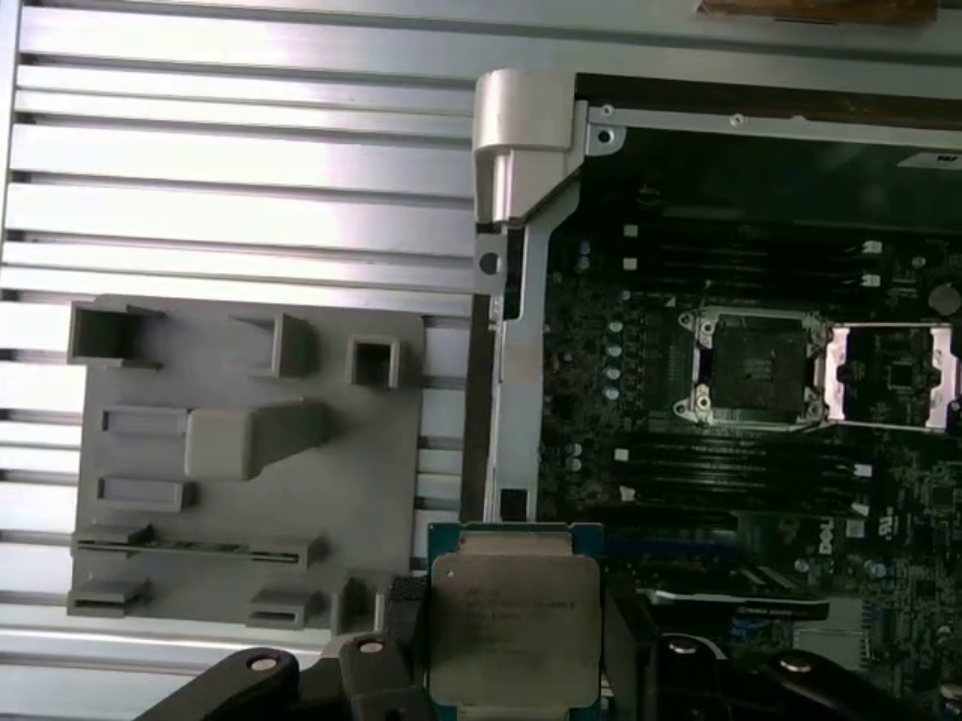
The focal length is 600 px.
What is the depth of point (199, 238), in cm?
39.5
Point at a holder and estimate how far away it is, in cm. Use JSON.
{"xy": [226, 449], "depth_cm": 24.5}
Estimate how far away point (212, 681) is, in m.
0.096
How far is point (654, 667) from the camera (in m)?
0.105
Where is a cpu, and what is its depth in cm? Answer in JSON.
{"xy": [514, 622], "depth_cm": 14.9}
